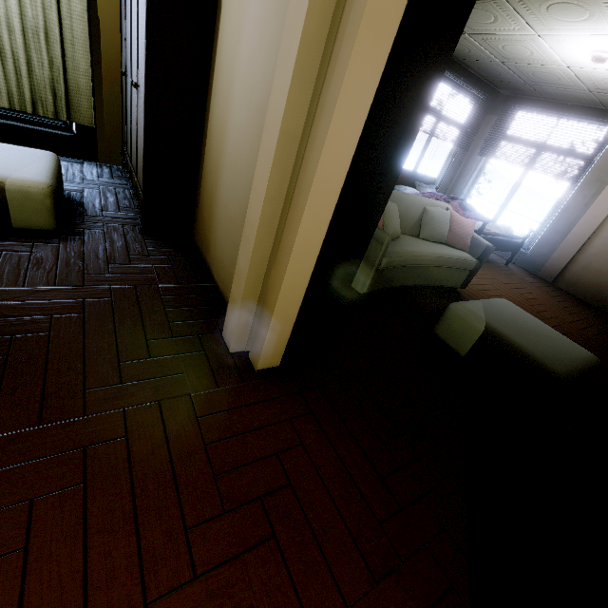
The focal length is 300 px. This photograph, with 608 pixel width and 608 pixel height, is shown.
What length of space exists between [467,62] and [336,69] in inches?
236

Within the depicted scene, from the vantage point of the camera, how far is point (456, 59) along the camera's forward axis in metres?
5.30

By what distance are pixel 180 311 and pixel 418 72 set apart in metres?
1.79

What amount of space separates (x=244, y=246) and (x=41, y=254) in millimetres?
1570

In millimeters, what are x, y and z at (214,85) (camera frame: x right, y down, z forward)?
(-650, -1586, 2201)

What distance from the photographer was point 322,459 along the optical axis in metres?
1.44

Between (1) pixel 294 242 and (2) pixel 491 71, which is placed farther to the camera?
(2) pixel 491 71

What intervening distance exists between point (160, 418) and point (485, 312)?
2511 millimetres

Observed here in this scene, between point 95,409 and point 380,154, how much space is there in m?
1.69

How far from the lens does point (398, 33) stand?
3.62 feet

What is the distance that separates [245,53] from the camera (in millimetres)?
1745

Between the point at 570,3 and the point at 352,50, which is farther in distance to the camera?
the point at 570,3

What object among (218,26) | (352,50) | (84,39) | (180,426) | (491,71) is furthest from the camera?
(491,71)

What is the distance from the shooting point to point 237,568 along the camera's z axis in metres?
1.02

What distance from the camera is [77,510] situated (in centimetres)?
102

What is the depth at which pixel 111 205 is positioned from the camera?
3.00 metres

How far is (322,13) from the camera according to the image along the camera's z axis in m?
1.04

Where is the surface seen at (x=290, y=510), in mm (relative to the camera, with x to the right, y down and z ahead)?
(-55, 824, 1213)

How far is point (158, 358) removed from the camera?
1.64 meters

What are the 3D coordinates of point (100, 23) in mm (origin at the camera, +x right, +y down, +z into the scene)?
(-2159, -2974, 3221)

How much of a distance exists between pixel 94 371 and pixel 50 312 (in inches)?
20.9

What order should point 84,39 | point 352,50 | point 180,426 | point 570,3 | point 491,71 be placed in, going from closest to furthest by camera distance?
point 352,50 → point 180,426 → point 570,3 → point 84,39 → point 491,71

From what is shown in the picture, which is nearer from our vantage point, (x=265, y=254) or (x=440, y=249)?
(x=265, y=254)
